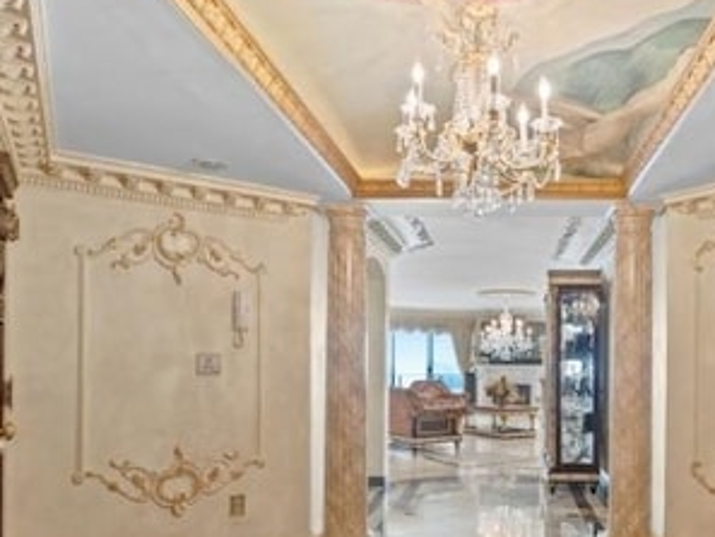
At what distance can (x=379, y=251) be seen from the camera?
7528 mm

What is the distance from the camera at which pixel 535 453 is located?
9783 millimetres

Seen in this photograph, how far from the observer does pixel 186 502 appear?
4388 millimetres

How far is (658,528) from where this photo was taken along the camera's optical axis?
422 cm

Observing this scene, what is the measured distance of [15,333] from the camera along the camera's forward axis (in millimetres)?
4162

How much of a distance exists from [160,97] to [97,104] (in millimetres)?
332

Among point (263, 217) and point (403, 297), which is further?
point (403, 297)

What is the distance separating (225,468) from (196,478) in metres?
0.18

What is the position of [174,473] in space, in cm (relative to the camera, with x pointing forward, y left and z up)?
(438, 110, -132)

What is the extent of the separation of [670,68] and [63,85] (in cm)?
277

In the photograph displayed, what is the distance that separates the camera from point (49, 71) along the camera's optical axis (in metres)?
3.19

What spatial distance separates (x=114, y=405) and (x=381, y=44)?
8.66ft

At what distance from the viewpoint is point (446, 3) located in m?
2.87

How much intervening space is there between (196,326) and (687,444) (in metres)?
3.36

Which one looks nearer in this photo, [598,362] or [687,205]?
[687,205]

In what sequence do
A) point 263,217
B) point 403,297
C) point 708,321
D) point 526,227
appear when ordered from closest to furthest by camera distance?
point 708,321, point 263,217, point 526,227, point 403,297

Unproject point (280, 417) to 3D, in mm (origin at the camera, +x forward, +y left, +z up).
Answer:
(4704, 493, -1053)

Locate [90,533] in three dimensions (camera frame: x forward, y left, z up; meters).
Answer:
(4.16, 1.52, -1.59)

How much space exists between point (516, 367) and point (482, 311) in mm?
1633

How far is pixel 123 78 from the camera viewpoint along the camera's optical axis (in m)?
3.22

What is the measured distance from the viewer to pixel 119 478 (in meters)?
4.27

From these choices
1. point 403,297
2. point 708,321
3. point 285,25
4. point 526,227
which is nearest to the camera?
point 285,25

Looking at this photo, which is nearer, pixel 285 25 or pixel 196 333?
pixel 285 25
